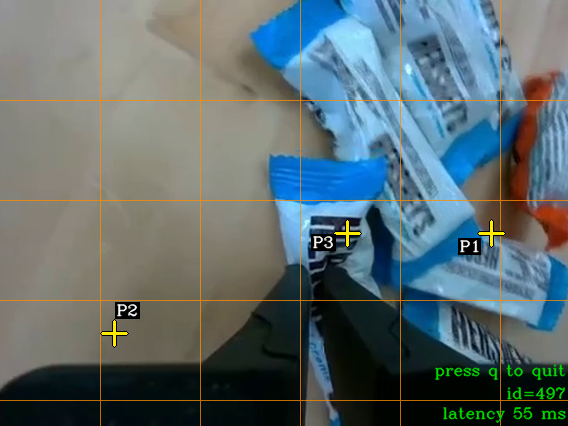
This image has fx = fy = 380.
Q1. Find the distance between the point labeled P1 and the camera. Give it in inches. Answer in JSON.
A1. {"result_in": 5.9}

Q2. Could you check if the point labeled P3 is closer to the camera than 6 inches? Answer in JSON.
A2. {"result": true}

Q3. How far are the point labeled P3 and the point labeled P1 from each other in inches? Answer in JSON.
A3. {"result_in": 3.0}

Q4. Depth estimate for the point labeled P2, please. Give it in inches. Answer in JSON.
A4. {"result_in": 3.8}

